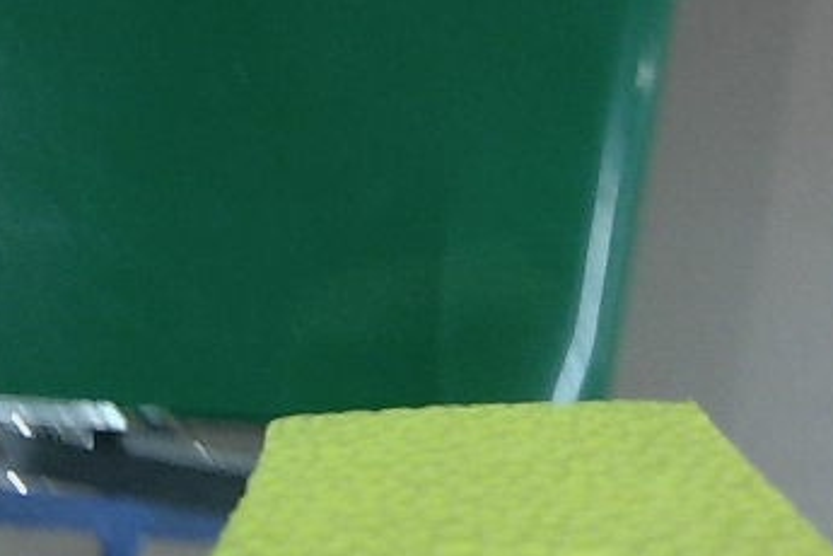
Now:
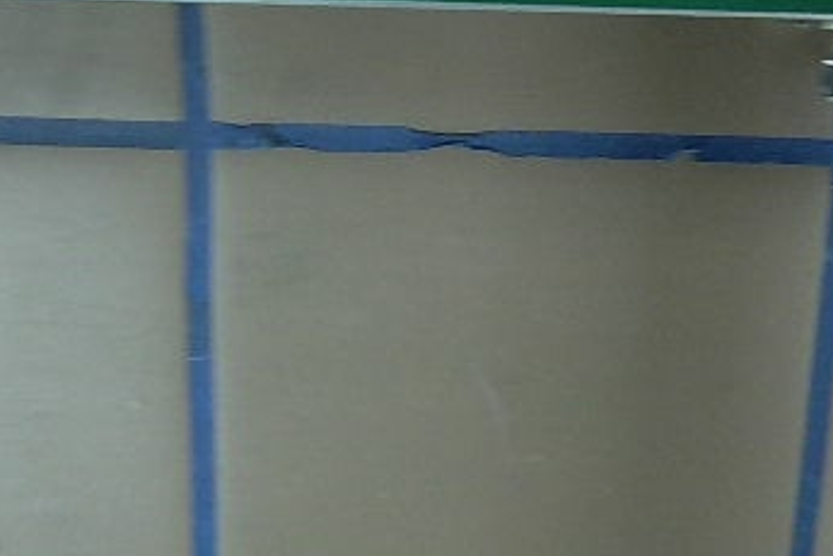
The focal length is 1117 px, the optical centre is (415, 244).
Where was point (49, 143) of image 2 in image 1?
out of view
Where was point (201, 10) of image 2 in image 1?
out of view
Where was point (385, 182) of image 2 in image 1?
out of view
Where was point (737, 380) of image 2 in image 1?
out of view
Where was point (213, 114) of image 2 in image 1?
out of view
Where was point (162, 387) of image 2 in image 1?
out of view
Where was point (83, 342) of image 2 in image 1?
out of view
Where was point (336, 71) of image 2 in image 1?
out of view
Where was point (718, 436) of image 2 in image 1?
out of view
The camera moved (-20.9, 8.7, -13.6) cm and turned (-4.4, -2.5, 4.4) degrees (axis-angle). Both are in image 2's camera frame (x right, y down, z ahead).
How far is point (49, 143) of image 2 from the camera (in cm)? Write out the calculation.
In image 1: out of view, so can't triangulate
Estimated depth ~ 40.7 cm
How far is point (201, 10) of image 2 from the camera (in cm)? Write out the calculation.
In image 1: out of view, so can't triangulate
Estimated depth ~ 39.8 cm
